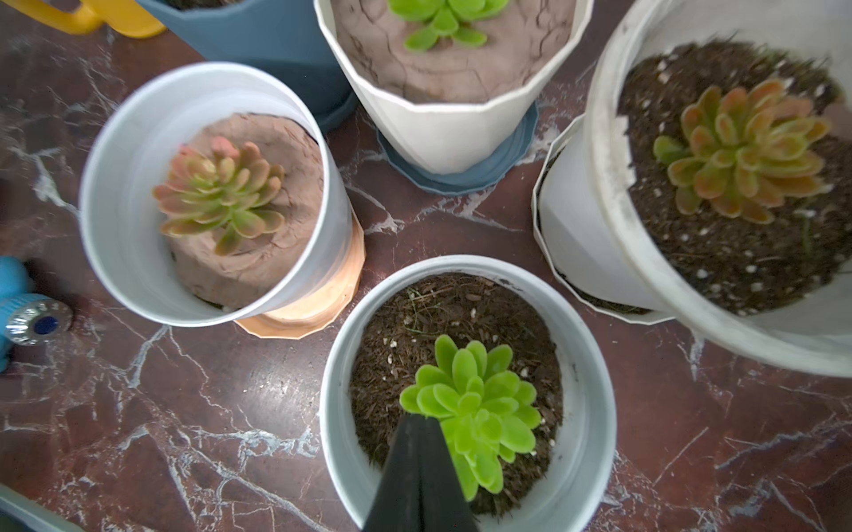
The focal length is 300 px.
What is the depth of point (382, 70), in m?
0.166
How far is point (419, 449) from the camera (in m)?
0.076
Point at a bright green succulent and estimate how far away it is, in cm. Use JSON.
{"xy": [468, 392], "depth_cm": 13.2}
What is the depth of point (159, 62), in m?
0.299
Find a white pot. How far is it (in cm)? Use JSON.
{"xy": [196, 95], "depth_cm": 17.5}
